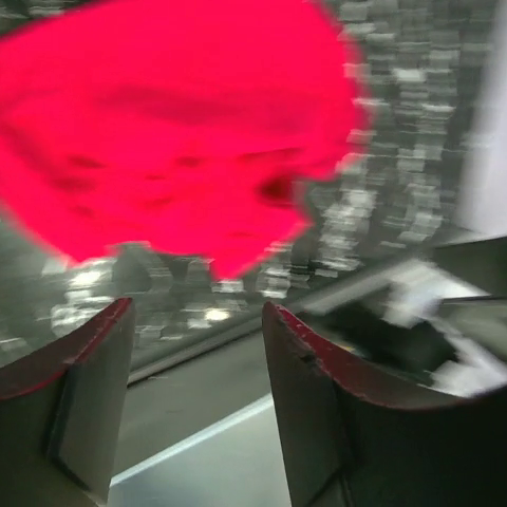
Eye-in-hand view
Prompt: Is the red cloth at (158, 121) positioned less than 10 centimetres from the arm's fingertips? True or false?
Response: False.

